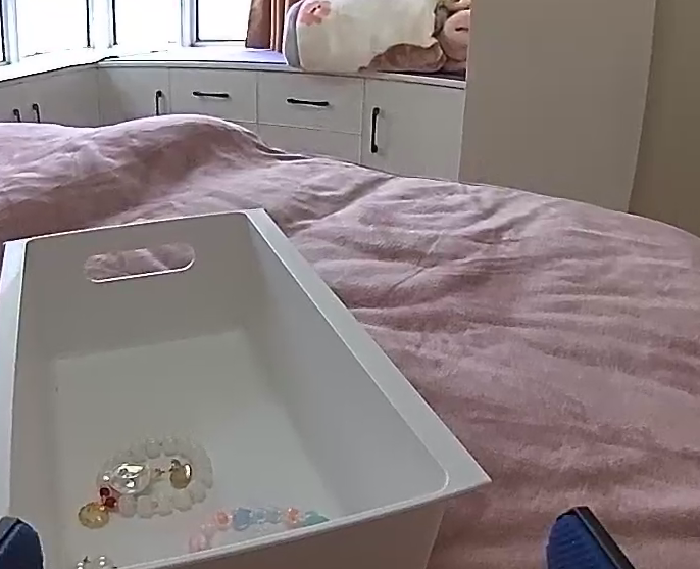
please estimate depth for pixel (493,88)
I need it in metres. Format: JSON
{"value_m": 1.271}
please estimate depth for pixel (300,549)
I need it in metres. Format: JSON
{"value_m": 0.195}
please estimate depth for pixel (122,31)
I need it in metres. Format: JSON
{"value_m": 2.804}
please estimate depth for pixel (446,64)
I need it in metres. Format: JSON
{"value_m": 1.669}
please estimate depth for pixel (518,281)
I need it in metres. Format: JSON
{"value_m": 0.566}
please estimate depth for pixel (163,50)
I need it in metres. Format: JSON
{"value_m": 2.424}
